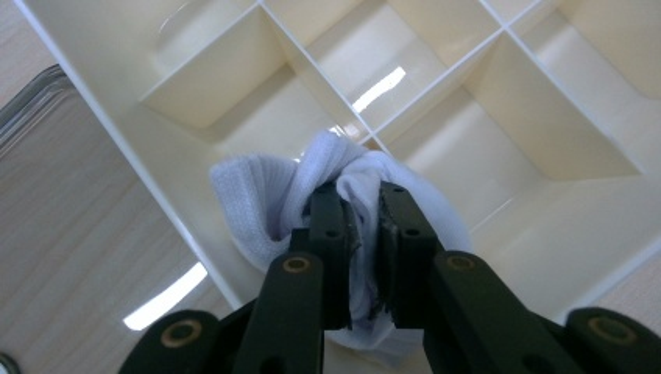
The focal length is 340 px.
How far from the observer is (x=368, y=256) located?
3.42 inches

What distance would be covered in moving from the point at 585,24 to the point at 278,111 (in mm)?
143

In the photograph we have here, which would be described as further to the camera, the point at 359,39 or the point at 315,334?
the point at 359,39

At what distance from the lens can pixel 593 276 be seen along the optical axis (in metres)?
0.080

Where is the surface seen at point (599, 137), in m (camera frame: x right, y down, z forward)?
(0.088, -0.016, 0.109)

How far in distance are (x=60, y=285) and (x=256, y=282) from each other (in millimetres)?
147

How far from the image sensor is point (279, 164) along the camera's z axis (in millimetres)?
95

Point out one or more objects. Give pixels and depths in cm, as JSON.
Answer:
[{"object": "box", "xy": [187, 89], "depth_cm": 13.1}, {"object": "bunched white sock", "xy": [265, 194], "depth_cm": 9.3}]

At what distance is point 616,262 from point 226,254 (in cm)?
9.9

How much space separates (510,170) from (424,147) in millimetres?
40

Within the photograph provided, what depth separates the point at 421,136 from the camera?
157mm

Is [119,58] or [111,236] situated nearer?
[119,58]

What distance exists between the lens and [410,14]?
15.3 centimetres

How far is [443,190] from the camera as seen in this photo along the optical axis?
0.154 metres

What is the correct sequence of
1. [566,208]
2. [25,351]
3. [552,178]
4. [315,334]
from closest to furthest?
1. [315,334]
2. [566,208]
3. [552,178]
4. [25,351]

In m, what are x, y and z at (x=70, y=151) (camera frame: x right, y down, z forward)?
(-0.136, -0.018, 0.176)

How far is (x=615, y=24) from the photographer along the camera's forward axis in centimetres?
13.9

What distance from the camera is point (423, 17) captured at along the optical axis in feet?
0.482
